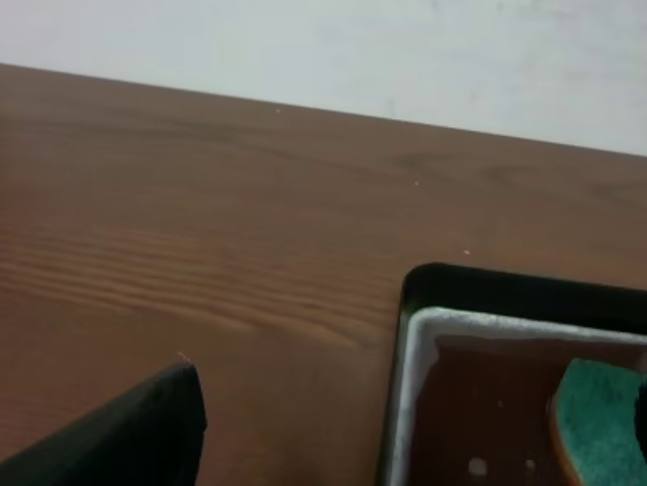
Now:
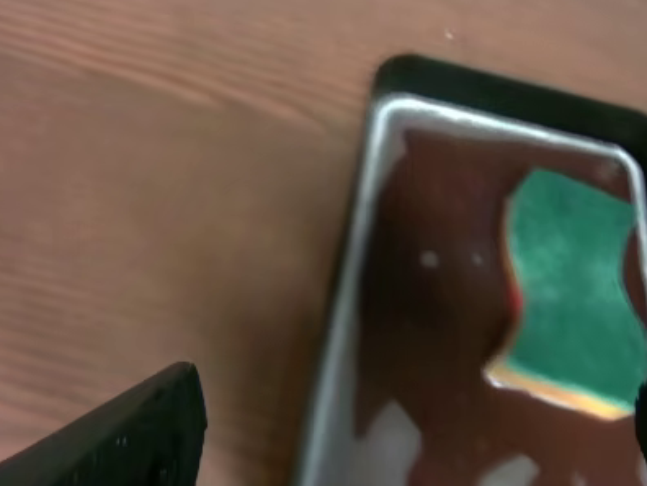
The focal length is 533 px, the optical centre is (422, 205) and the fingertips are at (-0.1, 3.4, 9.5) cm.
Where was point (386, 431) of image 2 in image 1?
out of view
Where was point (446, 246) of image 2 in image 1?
[495, 451]
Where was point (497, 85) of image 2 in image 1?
[519, 285]
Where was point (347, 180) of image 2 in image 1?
[383, 392]
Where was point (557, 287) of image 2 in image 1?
[625, 481]
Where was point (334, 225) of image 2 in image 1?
[373, 438]
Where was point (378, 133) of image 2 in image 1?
[410, 342]
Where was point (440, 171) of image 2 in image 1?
[476, 372]
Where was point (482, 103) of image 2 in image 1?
[509, 306]
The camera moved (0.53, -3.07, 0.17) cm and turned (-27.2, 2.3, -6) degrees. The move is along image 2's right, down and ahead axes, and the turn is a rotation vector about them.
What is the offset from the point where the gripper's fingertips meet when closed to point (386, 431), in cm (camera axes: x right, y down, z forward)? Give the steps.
Same point in image 1: out of view, so can't triangulate
Depth ≈ 23.2 cm
Right of the camera = (x − centre x) × depth ÷ focal length = (386 − 422) × 23.2 ÷ 533 = -1.6 cm
Down from the camera = (y − centre y) × depth ÷ focal length = (431 − 205) × 23.2 ÷ 533 = 9.8 cm
From the fingertips = (right, down, depth) − fingertips = (-1.6, 9.8, 23.2) − (-0.1, 3.4, 9.5) = (-1.5, 6.4, 13.7) cm
Is that point where the fingertips would close? no
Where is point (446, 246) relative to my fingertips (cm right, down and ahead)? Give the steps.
Same point in image 1: (495, 451)
Lens distortion: small
Corrected for the turn = (495, 451) rotated by (27.2, -2.3, 6) degrees = (456, 187)
Parallax in y = 187 − 246 = -59 px
Pixels from centre = 187 − 205 = -18 px
Depth = (focal length × move down − pixels from centre × move ahead) ÷ parallax = (533 × (-3.07) − (-18) × 0.17) ÷ (-59) = (-1636.31 − (-3.06)) ÷ (-59) = -1633.25 ÷ (-59) = 27.7 cm
Right of the camera = (x − centre x) × depth ÷ focal length = (446 − 422) × 27.7 ÷ 533 = 1.2 cm
Down from the camera = (y − centre y) × depth ÷ focal length = (246 − 205) × 27.7 ÷ 533 = 2.1 cm
From the fingertips = (right, down, depth) − fingertips = (1.2, 2.1, 27.7) − (-0.1, 3.4, 9.5) = (1.3, -1.3, 18.2) cm
Is that point where the fingertips would close? no
